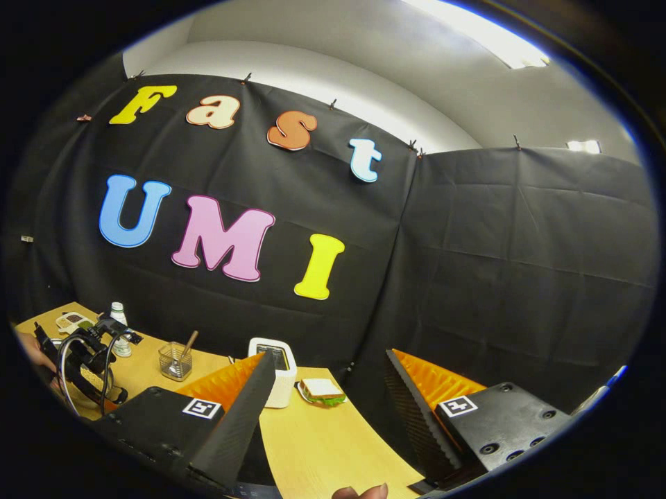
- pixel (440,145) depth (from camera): 1.989 metres
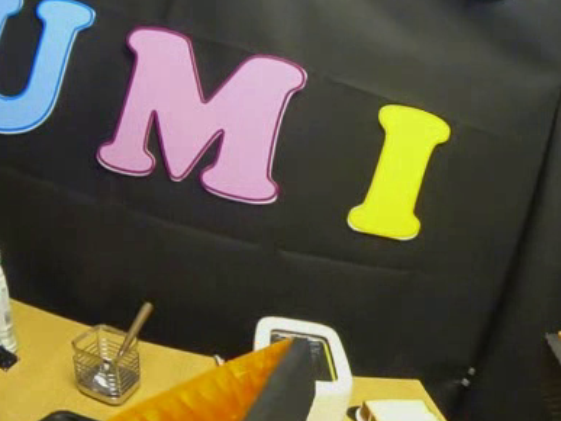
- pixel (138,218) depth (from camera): 0.923 metres
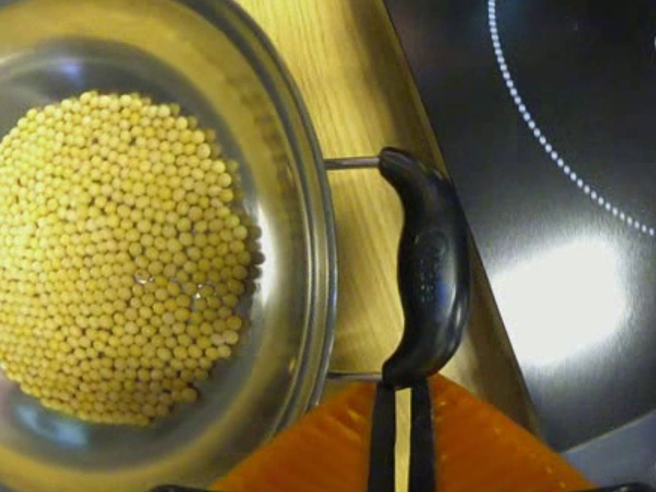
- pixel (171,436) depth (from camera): 0.204 metres
